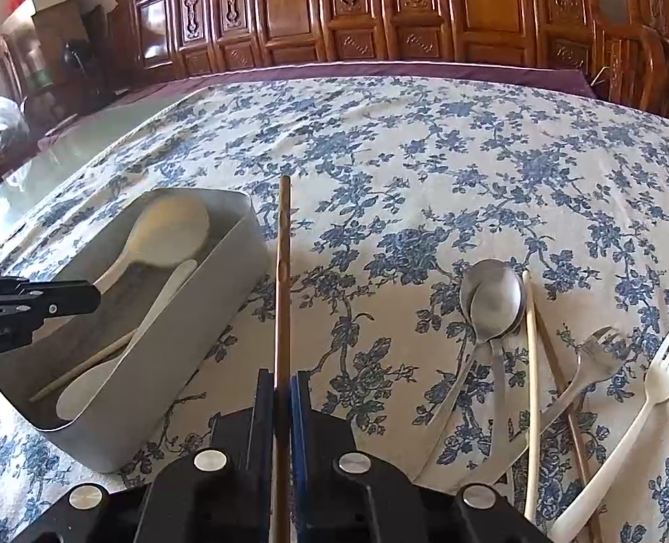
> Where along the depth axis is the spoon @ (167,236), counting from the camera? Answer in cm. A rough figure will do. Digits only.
27
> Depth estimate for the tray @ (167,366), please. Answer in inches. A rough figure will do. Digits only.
8
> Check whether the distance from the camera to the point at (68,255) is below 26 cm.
No.
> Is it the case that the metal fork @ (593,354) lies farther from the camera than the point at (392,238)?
No.
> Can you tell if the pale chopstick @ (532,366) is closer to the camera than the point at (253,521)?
No.
